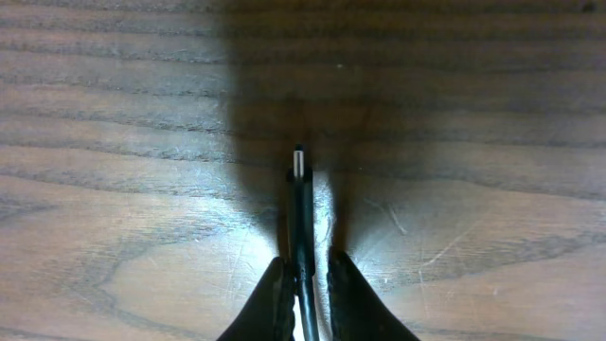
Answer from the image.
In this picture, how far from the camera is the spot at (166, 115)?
0.077 meters
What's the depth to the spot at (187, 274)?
0.106 meters
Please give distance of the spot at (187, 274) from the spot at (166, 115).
0.058 meters
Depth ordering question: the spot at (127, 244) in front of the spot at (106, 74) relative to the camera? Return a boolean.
false
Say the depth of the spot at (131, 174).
0.087 meters
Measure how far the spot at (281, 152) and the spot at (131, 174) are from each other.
0.044 meters
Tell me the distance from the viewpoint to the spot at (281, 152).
0.081 meters
